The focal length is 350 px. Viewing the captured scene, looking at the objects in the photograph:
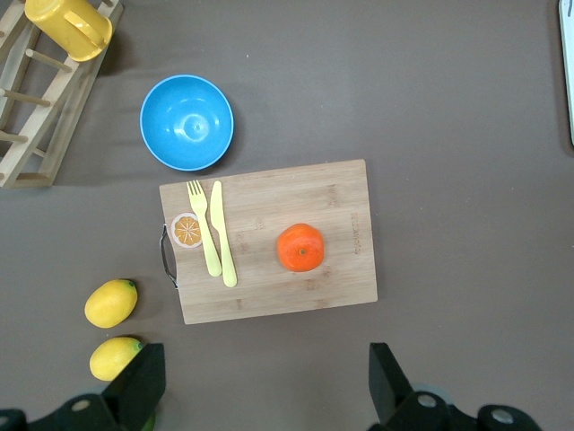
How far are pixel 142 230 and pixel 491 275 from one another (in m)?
0.59

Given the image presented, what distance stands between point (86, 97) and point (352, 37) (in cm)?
42.2

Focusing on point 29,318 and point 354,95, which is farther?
point 29,318

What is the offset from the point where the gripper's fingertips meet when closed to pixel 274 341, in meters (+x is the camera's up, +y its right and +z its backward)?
(-0.149, -0.016, -0.435)

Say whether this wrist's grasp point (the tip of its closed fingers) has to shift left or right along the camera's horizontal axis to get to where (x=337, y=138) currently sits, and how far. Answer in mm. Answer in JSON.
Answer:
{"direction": "right", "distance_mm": 86}

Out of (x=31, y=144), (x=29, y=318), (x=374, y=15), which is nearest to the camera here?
(x=31, y=144)

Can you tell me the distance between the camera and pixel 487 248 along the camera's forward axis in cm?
57.9

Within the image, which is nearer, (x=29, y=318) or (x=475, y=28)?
(x=475, y=28)

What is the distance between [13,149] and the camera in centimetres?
46.8

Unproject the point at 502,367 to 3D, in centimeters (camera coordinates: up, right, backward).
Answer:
(-26.2, 37.7, -61.0)

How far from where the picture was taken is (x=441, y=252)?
58.0cm

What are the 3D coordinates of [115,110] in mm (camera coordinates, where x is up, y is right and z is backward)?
(171, -275, -543)

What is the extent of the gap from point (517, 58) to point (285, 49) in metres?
0.36

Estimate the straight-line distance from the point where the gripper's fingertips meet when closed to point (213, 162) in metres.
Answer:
0.38

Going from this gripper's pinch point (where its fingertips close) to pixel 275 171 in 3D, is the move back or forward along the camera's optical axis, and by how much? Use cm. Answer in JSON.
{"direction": "forward", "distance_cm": 38.3}

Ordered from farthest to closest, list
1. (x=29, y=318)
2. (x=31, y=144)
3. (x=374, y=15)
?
1. (x=29, y=318)
2. (x=374, y=15)
3. (x=31, y=144)

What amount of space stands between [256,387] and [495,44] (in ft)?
2.25

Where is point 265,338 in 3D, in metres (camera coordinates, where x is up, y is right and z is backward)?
(-0.204, -0.041, -0.598)

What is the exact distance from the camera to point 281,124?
0.55 metres

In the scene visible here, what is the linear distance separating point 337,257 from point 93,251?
404 mm

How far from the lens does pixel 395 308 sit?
0.59 m

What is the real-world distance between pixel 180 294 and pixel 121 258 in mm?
117

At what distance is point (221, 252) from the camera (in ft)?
1.84

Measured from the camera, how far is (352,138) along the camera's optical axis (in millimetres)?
552

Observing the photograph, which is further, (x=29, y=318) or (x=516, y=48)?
(x=29, y=318)

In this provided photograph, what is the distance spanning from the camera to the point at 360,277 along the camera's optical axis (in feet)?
1.88

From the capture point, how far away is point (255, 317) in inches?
23.30
